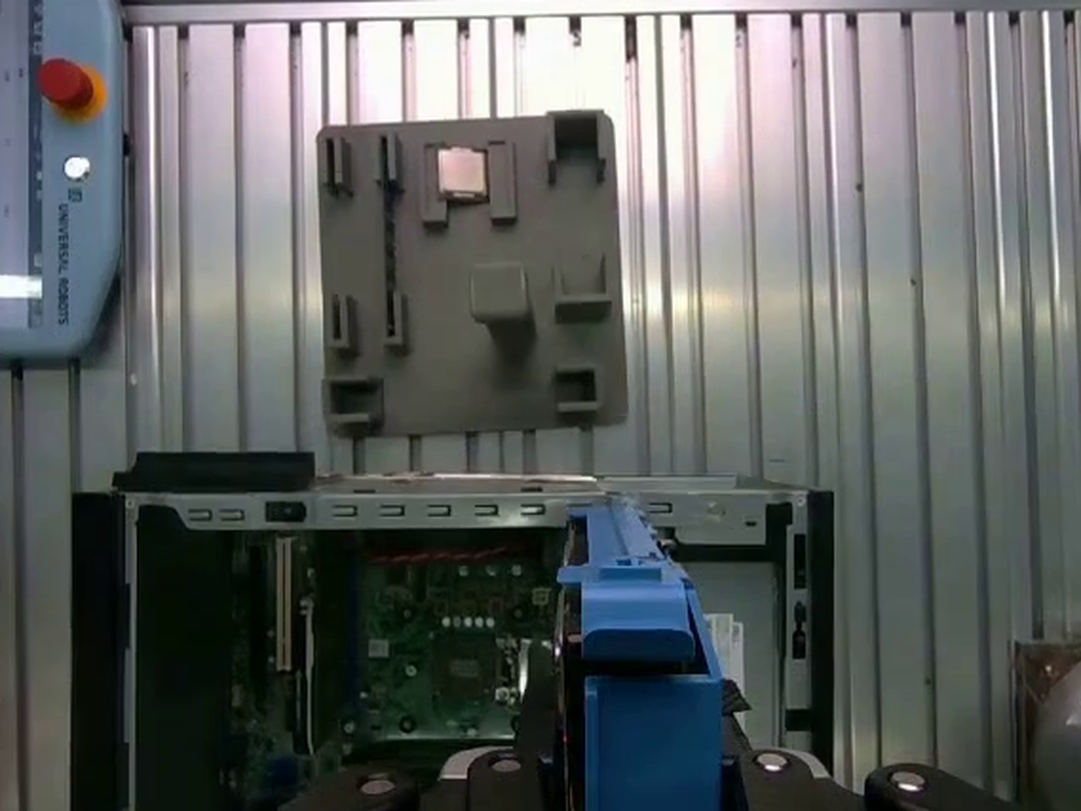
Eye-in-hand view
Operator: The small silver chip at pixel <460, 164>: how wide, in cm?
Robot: about 3.2 cm
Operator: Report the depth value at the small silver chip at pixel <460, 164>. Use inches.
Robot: about 20.3 in
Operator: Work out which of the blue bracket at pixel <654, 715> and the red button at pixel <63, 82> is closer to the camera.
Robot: the blue bracket
